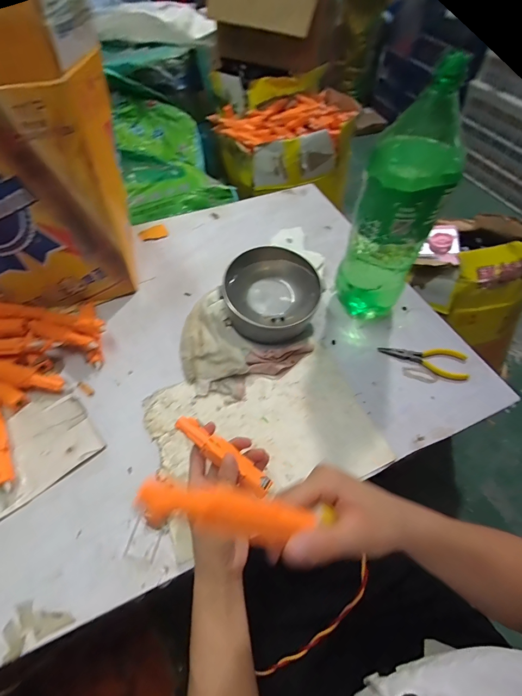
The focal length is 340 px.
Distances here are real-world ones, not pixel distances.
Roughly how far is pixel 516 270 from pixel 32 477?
758mm

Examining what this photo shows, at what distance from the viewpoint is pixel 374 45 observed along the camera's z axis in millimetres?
1528

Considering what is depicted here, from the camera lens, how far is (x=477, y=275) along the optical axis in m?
0.566

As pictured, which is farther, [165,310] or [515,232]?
[515,232]

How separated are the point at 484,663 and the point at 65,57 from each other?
62.2cm

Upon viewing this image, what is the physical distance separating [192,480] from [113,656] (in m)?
0.587

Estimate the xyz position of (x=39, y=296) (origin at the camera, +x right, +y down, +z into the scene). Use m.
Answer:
(-0.326, -0.076, 0.504)

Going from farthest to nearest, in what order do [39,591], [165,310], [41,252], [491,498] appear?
[491,498] → [165,310] → [41,252] → [39,591]

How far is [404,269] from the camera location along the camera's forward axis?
49.4cm

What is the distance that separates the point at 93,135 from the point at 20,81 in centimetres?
7.9

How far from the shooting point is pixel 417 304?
1.839 feet

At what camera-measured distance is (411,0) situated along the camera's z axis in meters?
1.502

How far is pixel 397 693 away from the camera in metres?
0.242

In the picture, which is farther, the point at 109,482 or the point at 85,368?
the point at 85,368

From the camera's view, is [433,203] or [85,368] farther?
[85,368]

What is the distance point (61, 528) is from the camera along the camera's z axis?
36.5 cm

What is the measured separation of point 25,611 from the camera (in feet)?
1.066

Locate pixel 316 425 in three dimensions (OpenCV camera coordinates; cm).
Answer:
(7.3, 10.1, 44.7)

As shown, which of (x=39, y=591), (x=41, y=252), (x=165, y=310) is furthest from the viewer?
(x=165, y=310)

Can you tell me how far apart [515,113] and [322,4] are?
76.9cm

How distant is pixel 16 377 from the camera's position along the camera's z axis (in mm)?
444

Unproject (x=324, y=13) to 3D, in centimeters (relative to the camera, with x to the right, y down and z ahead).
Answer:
(14.7, -77.5, 79.3)

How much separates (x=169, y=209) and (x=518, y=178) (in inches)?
55.17
